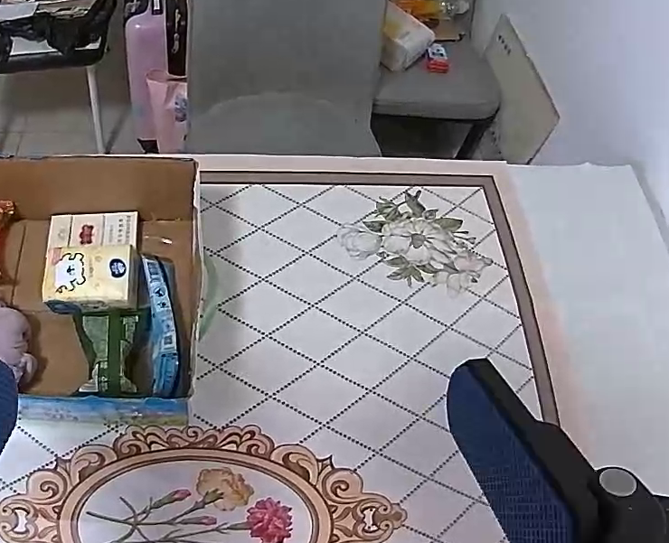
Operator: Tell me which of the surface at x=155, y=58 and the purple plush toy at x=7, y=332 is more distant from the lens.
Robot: The surface at x=155, y=58.
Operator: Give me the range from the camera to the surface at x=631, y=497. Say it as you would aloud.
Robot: Eight centimetres.
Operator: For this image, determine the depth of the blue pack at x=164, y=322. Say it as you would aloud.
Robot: Fifty-three centimetres.
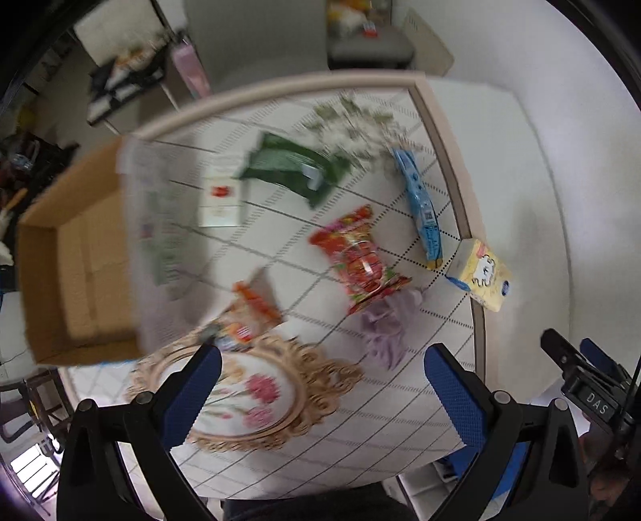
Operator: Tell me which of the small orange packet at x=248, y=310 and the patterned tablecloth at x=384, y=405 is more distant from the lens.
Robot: The patterned tablecloth.
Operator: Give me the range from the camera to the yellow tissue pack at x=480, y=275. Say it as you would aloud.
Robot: Twenty-seven centimetres.
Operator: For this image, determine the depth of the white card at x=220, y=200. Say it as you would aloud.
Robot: Twenty-eight centimetres.
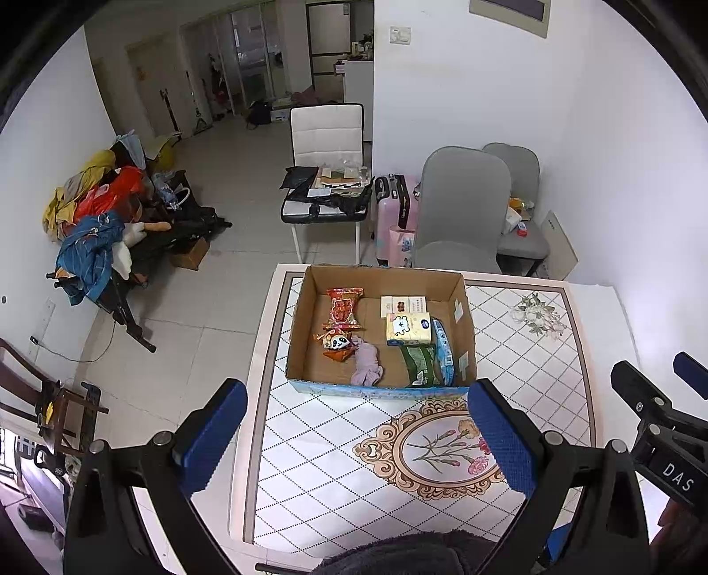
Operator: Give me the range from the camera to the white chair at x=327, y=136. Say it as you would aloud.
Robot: One hundred twenty-eight centimetres.
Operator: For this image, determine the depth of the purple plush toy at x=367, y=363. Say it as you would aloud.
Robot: Fifty-one centimetres.
